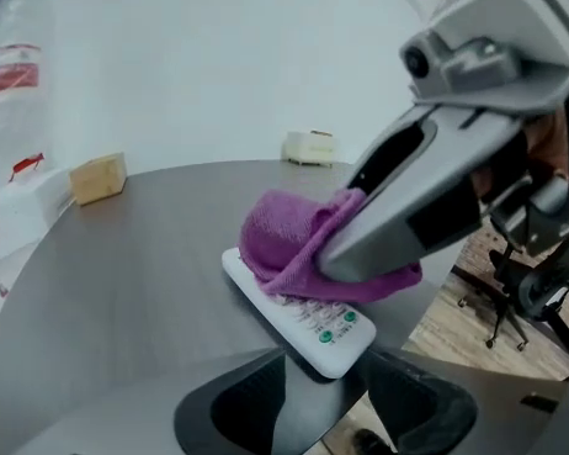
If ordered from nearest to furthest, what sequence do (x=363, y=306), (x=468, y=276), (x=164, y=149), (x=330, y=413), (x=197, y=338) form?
(x=330, y=413) < (x=197, y=338) < (x=363, y=306) < (x=164, y=149) < (x=468, y=276)

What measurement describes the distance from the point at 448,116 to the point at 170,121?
0.750 meters

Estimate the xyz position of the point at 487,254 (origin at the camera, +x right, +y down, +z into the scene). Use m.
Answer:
(1.707, 0.158, 1.008)

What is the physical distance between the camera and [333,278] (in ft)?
0.340

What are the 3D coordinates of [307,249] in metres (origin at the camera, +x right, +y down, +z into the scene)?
(0.013, 0.013, 0.106)

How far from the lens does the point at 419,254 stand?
7.4 centimetres

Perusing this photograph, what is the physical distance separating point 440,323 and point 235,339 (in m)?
1.356

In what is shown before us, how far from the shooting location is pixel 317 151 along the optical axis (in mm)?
756

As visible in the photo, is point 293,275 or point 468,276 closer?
point 293,275

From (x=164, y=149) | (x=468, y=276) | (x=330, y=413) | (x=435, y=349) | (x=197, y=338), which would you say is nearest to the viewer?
(x=330, y=413)

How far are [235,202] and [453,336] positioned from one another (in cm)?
136.9

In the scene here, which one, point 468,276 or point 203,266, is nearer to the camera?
point 203,266

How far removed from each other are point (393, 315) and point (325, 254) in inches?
3.49

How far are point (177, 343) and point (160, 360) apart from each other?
0.61 inches

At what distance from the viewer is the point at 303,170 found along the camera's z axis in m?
0.653

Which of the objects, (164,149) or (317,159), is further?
(317,159)

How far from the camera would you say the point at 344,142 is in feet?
3.329

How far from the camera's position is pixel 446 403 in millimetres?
19

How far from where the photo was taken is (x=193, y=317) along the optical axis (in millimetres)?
121

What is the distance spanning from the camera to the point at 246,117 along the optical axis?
0.707 meters

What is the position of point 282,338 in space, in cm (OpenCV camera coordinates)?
(-0.3, 7.2, 10.9)

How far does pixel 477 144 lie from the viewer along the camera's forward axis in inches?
1.79

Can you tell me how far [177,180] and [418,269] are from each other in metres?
0.535
